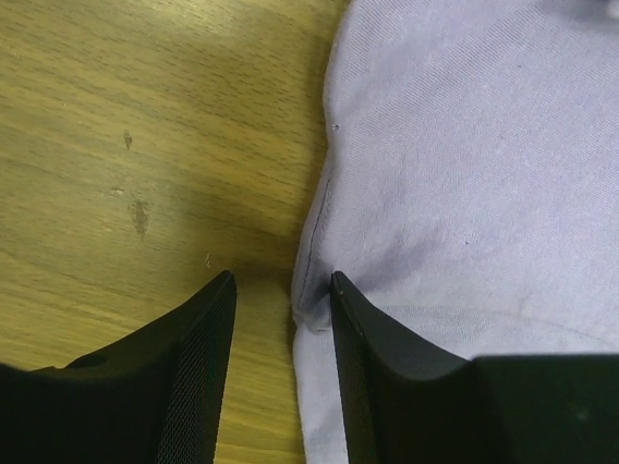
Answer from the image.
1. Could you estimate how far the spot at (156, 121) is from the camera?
about 0.130 m
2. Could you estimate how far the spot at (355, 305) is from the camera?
about 0.114 m
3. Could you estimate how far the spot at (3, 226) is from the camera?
about 0.136 m
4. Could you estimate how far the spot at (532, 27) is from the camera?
about 0.134 m
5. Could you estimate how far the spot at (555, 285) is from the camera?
about 0.174 m
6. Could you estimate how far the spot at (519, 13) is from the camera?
about 0.132 m
